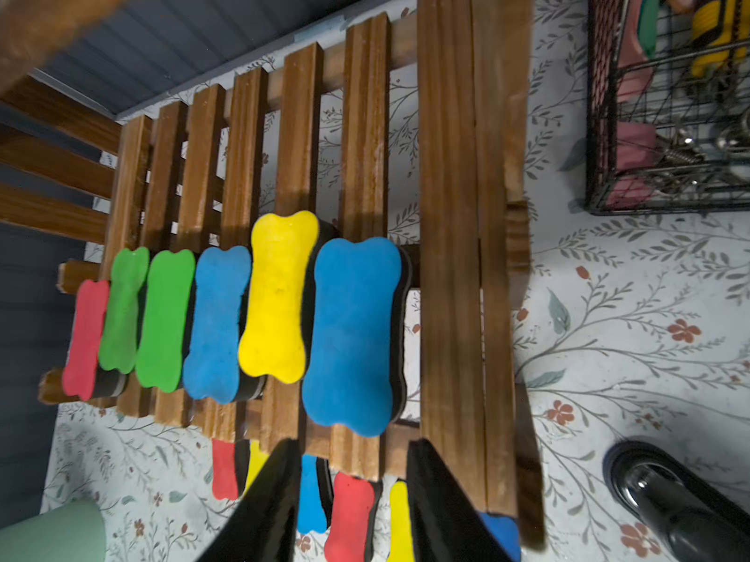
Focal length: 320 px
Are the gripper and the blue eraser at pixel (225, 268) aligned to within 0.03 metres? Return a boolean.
false

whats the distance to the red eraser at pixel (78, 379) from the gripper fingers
The gap from the gripper tips to the red eraser at pixel (78, 379) is around 0.208 metres.

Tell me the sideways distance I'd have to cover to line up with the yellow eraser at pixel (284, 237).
Laterally, the yellow eraser at pixel (284, 237) lies away from the gripper tips by 0.034 metres left.

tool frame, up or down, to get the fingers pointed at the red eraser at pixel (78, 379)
In gripper coordinates, the vertical direction toward the red eraser at pixel (78, 379) is down.

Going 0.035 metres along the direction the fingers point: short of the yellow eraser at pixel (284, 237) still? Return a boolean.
true

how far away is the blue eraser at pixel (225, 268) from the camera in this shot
In camera coordinates, the blue eraser at pixel (225, 268) has a depth of 0.161 metres.

